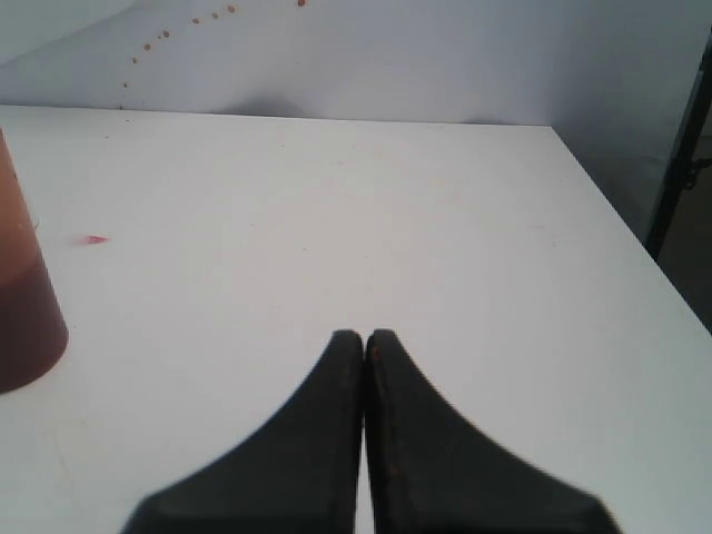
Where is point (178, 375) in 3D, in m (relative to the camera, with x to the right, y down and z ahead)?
(-0.111, 0.082, 0.348)

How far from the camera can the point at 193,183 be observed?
1.833ft

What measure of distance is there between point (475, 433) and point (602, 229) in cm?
49.5

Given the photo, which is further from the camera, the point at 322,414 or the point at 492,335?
the point at 492,335

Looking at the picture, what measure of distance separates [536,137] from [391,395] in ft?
2.216

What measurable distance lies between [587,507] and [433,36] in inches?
26.68

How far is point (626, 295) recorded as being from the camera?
0.437 m

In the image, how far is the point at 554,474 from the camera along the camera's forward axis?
30.2cm

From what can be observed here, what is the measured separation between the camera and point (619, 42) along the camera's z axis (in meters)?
0.656

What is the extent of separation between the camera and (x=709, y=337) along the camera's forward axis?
40.0cm

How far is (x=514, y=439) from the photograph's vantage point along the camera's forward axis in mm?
319

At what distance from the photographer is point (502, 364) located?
1.209 feet

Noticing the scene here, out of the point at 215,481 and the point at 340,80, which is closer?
the point at 215,481

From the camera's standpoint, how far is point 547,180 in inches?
23.69

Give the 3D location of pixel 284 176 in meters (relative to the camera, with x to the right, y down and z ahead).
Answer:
(-0.075, -0.073, 0.580)

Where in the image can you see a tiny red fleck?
(96, 239)

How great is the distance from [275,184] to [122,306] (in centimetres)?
21.6
